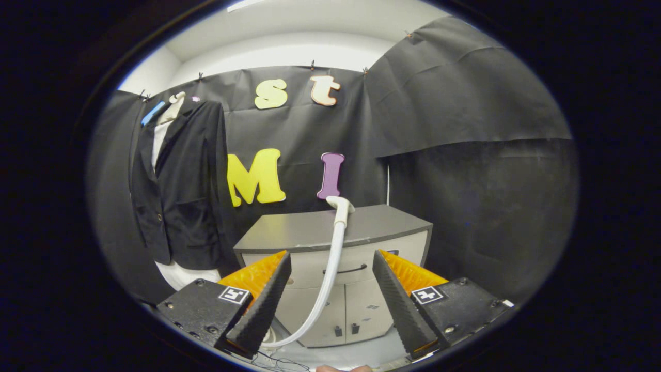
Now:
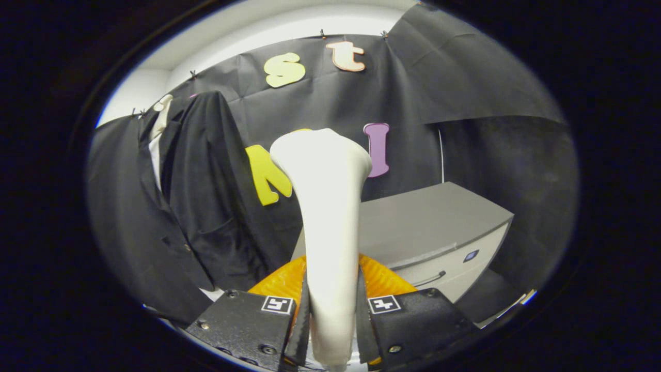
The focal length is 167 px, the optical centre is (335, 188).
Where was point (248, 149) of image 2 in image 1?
[228, 155]
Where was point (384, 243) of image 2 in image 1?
[310, 234]
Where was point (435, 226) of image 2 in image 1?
[354, 228]
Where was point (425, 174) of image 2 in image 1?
[370, 201]
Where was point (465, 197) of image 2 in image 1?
[393, 214]
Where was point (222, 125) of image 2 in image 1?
[216, 131]
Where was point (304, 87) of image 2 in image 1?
[282, 113]
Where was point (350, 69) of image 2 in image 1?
[323, 103]
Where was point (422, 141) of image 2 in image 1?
[372, 173]
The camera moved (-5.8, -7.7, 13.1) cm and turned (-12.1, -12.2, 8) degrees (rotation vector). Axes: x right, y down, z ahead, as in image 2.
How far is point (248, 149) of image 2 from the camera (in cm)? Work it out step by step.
In image 1: (228, 155)
Lens distortion: too large to triangulate
Estimated depth ~ 61.9 cm
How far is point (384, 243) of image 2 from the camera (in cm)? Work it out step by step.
In image 1: (310, 234)
Lens distortion: too large to triangulate
Estimated depth ~ 30.8 cm
